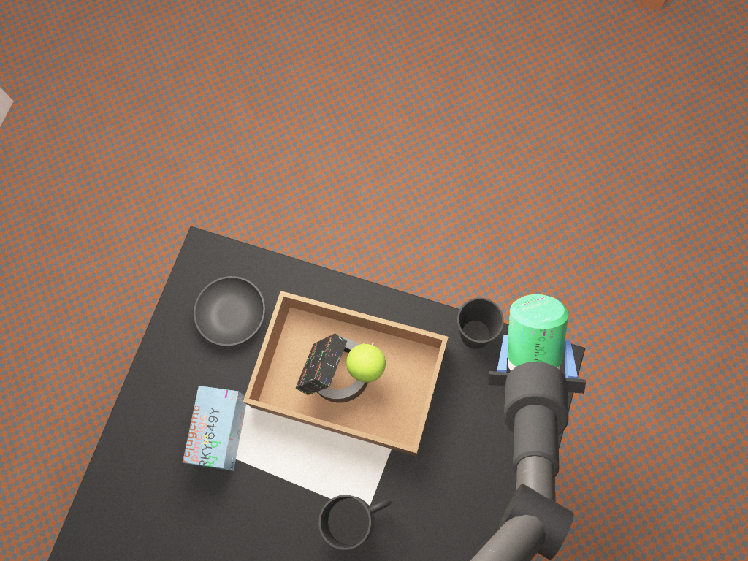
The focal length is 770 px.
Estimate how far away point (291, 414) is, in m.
1.27
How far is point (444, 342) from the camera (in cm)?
128.8
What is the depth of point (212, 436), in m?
1.26
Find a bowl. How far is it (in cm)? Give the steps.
Location: (229, 310)
Endpoints: (203, 336), (254, 286)
Span in the image = √((254 - 203)² + (336 - 286)²) = 71 px
Physical span ≈ 12.8 cm
Distance from the camera = focal length · physical span / span in the image = 770 · 12.8 / 71 = 138.8 cm
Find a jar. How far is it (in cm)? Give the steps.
Location: (537, 331)
Endpoints: (508, 331), (565, 335)
Span in the image = √((565 - 508)² + (335 - 331)²) = 57 px
Physical span ≈ 7.2 cm
Distance from the camera = focal length · physical span / span in the image = 770 · 7.2 / 57 = 97.3 cm
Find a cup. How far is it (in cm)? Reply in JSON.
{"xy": [479, 322], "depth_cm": 136.9}
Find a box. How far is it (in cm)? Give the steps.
Location: (215, 428)
Endpoints: (208, 467), (222, 389)
Span in the image = √((222 - 208)² + (467 - 389)²) = 79 px
Physical span ≈ 12.7 cm
Distance from the camera = focal length · physical span / span in the image = 770 · 12.7 / 79 = 123.8 cm
